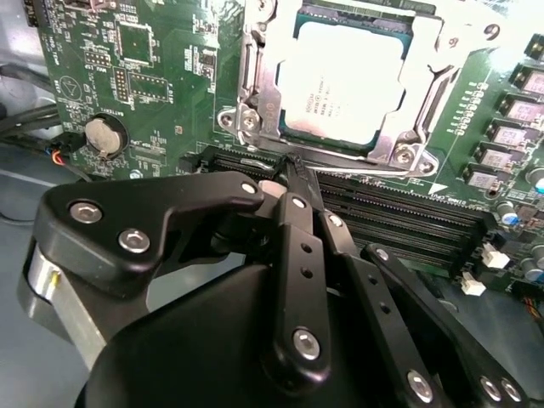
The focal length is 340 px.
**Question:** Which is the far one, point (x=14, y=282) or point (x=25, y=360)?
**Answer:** point (x=14, y=282)

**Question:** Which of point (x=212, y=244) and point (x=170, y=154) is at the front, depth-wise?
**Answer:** point (x=212, y=244)

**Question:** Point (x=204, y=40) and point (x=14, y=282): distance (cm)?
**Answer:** 13.9 centimeters

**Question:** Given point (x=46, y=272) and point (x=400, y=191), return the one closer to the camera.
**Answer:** point (x=46, y=272)

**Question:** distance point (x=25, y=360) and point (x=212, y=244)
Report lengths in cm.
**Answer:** 8.9 centimeters

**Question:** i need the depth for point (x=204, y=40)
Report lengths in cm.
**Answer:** 14.3 centimeters

